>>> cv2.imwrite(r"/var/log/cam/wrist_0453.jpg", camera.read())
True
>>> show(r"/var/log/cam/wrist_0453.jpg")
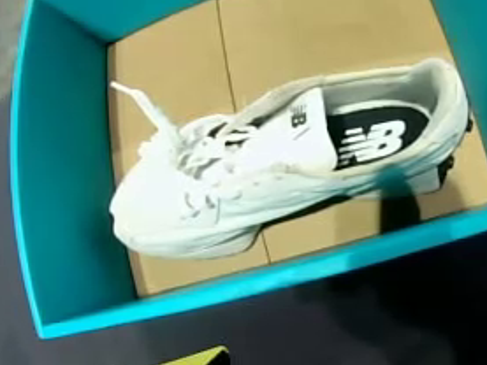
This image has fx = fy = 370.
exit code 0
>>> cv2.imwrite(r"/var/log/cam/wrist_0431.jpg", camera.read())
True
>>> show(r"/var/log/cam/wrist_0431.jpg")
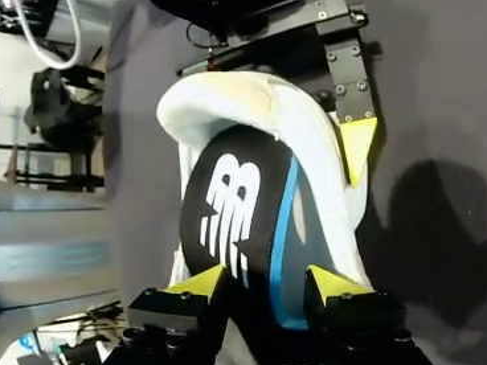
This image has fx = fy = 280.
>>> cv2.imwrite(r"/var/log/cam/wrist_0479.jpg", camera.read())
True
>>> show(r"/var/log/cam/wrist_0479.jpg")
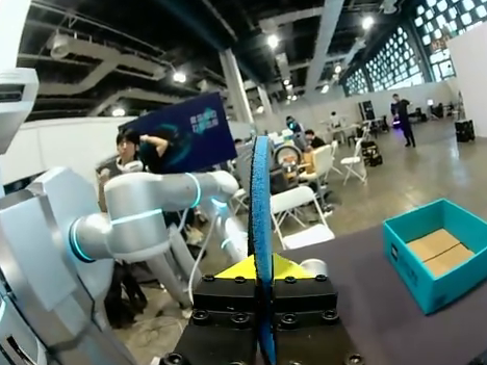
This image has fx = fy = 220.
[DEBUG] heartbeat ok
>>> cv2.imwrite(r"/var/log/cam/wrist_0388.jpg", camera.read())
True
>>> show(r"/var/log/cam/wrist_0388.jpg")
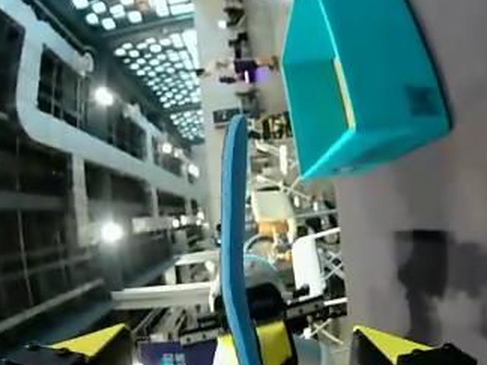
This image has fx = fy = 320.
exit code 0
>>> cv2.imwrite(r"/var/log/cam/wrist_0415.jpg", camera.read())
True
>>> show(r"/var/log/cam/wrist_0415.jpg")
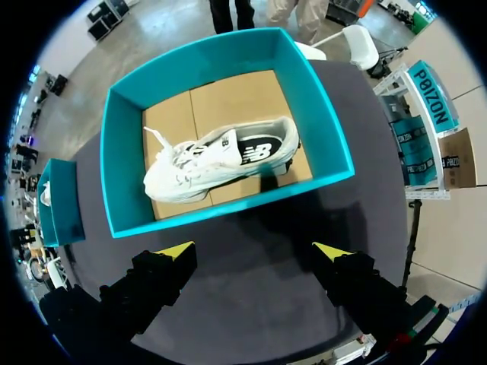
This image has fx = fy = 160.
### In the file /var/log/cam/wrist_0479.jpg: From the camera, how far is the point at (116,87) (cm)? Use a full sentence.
The camera sees the point at (116,87) at a depth of 492.0 centimeters.

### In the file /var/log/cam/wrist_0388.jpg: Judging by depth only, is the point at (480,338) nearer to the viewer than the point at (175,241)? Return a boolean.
true

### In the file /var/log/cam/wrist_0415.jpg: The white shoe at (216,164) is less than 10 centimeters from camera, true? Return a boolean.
false

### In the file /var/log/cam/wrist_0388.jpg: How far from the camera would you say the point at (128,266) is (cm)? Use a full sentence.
The point at (128,266) sits 694.8 centimeters from the camera.

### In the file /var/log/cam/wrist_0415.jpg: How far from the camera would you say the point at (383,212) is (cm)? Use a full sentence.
The point at (383,212) appears at a camera distance of 31.8 centimeters.

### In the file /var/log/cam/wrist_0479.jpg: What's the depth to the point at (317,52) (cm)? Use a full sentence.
The camera sees the point at (317,52) at a depth of 591.2 centimeters.

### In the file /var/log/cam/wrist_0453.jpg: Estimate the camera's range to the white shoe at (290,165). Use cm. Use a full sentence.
The distance between the lens and the white shoe at (290,165) is 20.6 centimeters.

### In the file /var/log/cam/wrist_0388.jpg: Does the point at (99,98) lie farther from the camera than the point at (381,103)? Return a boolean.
true

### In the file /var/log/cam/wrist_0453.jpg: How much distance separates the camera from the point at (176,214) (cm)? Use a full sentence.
Measured from the camera, the point at (176,214) is 26.3 centimeters away.

